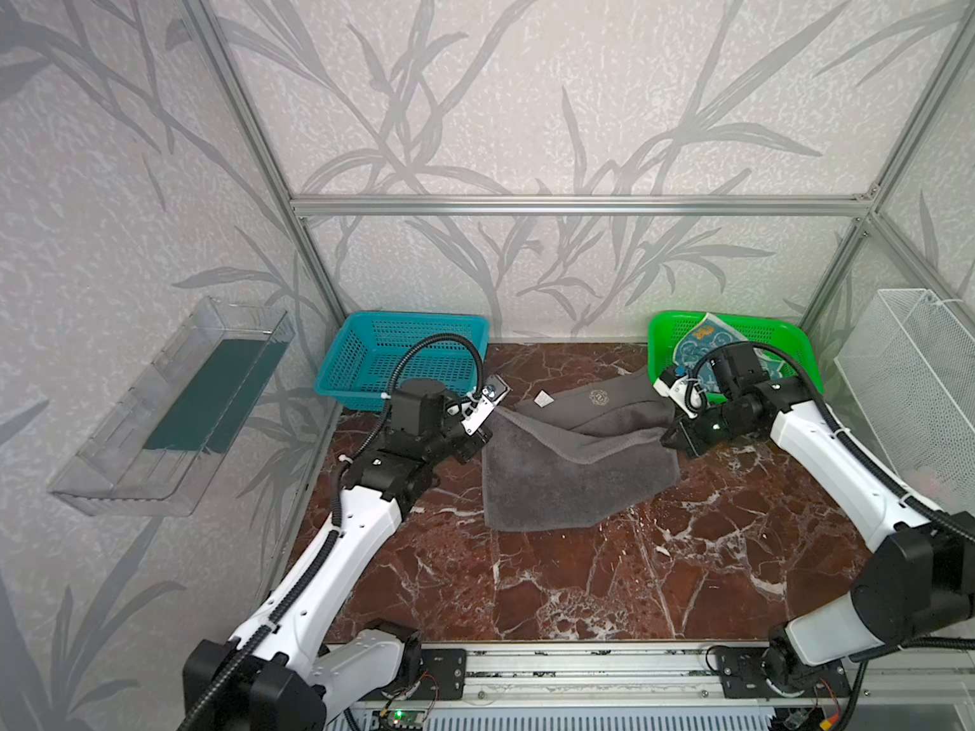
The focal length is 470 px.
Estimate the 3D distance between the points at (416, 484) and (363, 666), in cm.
22.4
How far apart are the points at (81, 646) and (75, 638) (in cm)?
1.7
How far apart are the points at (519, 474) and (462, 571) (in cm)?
20.4
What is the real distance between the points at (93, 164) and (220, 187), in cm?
22.5
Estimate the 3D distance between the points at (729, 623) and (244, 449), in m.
0.925
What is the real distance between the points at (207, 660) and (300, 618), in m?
0.070
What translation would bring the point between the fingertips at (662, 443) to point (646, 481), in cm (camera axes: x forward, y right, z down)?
10.9, -0.6, 9.1
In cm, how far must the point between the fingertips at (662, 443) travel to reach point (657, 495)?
16.8
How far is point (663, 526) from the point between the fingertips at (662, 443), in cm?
19.6
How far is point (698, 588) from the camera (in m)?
0.845
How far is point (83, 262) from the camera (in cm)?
56.5
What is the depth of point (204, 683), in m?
0.383
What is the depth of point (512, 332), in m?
1.264
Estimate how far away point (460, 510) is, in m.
0.940
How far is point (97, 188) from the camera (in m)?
0.583
